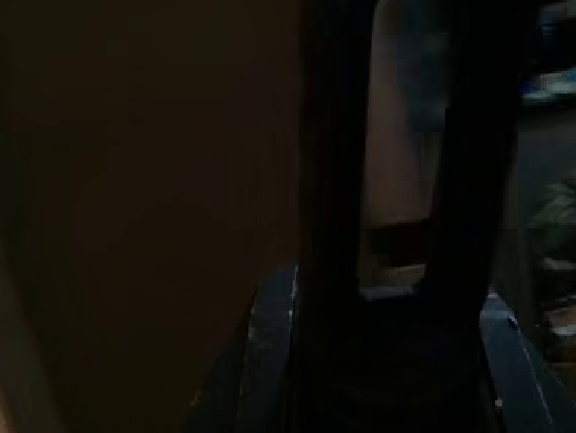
Could you check if the point at (523,432) is closer to the camera than 4 cm?
(A) No
(B) Yes
A
What's the camera depth reading for the point at (439,353)?
(A) 7.0 cm
(B) 14.5 cm
A
Range to the point at (268,342)?
(A) 16.7 cm
(B) 7.4 cm
(C) 4.9 cm
(D) 11.1 cm
B
The point at (439,353) and the point at (523,432): distance? Give it in centimeters.
1.2 cm
